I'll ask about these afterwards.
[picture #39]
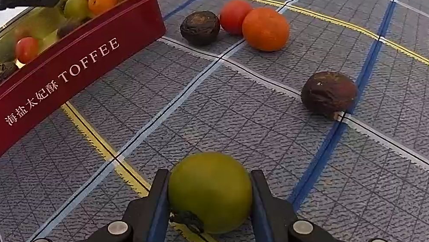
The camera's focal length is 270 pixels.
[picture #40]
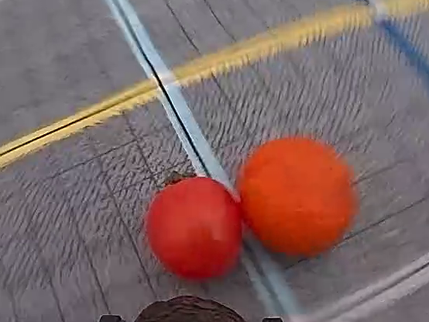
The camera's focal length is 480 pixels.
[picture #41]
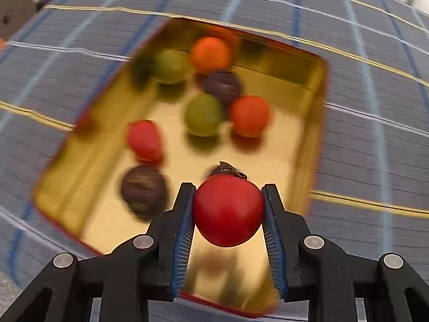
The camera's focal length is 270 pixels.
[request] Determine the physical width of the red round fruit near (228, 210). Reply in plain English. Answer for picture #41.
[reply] About 2.9 cm across.
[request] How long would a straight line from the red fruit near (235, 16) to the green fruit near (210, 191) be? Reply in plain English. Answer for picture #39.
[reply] 16.1 cm or so.
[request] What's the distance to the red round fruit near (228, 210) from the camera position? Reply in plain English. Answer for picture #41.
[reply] Depth: 9.6 cm.
